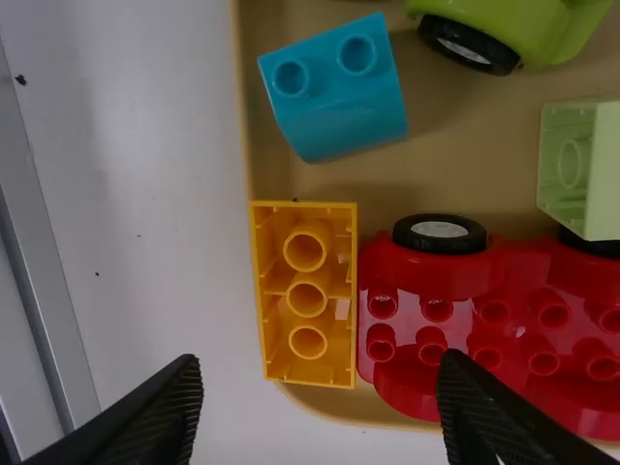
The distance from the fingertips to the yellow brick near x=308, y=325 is 2.9 centimeters.
